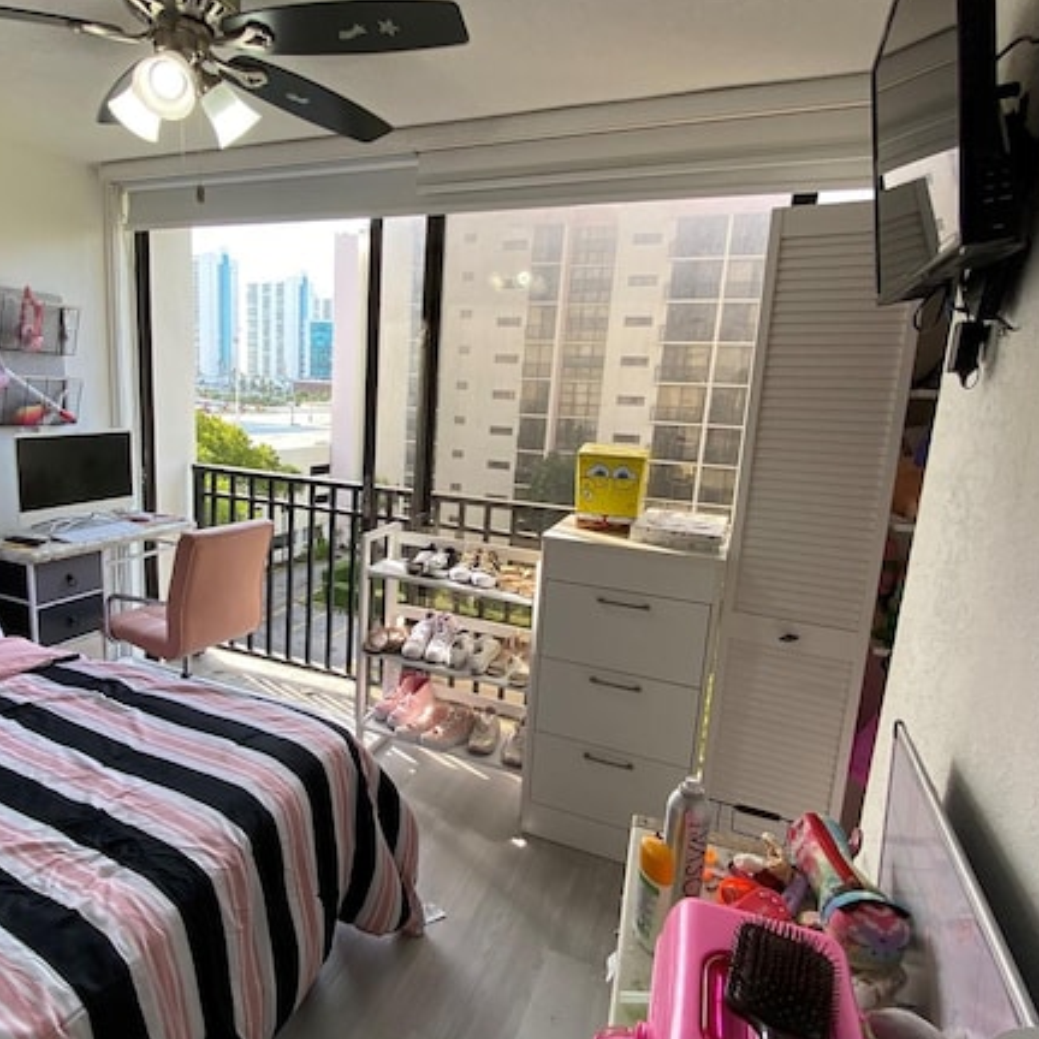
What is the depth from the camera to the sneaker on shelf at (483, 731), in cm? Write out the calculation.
Edges: (483, 710), (483, 757)
True size across the view ~ 18.1 cm
Size in the image = 757 - 710 = 47 px
Focal length ~ 720 px
Distance from the camera = focal length * true size / size in the image = 720 * 18.1 / 47 = 277.3 cm
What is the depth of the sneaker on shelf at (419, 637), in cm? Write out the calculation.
Edges: (429, 613), (411, 660)
True size across the view ~ 20.0 cm
Size in the image = sqrt((429 - 411)**2 + (660 - 613)**2) = 50 px
Distance from the camera = focal length * true size / size in the image = 720 * 20.0 / 50 = 288.0 cm
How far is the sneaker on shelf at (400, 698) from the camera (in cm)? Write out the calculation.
Edges: (421, 671), (377, 722)
True size across the view ~ 27.8 cm
Size in the image = sqrt((421 - 377)**2 + (722 - 671)**2) = 67 px
Distance from the camera = focal length * true size / size in the image = 720 * 27.8 / 67 = 298.7 cm
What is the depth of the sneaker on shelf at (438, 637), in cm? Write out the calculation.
Edges: (445, 614), (437, 665)
True size across the view ~ 20.2 cm
Size in the image = sqrt((445 - 437)**2 + (665 - 614)**2) = 52 px
Distance from the camera = focal length * true size / size in the image = 720 * 20.2 / 52 = 279.7 cm
